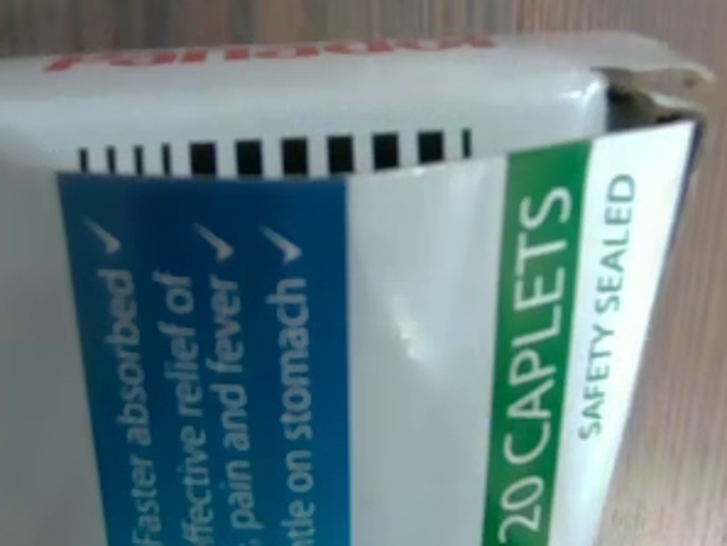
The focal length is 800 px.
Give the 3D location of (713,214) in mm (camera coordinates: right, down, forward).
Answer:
(56, -9, 131)

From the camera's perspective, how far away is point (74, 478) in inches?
2.03

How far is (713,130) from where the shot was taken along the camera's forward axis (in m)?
0.13

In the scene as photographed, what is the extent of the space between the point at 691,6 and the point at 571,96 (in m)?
0.08

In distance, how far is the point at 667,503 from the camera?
0.15 meters

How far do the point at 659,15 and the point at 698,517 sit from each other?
90 millimetres

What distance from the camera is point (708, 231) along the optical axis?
0.433 ft

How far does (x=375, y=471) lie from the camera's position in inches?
2.07

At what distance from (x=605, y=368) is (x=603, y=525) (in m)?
0.10

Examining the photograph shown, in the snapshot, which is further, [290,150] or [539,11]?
[539,11]

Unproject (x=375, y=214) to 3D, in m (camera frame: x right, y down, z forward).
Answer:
(0.001, -0.003, 0.047)

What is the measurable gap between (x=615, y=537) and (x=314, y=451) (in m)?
0.11

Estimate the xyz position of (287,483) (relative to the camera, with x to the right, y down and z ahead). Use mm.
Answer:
(-5, 14, 52)

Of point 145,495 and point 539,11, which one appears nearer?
point 145,495

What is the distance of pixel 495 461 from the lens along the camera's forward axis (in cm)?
5.5

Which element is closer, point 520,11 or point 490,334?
point 490,334

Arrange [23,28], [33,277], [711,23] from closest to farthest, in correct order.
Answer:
[33,277]
[23,28]
[711,23]

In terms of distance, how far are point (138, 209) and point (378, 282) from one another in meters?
0.01

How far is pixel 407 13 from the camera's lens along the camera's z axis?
111 mm

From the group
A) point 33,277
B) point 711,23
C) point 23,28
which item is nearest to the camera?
point 33,277

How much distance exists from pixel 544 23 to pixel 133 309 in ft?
0.29

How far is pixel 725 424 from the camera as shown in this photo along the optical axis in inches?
5.69

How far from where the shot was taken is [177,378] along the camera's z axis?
0.05m
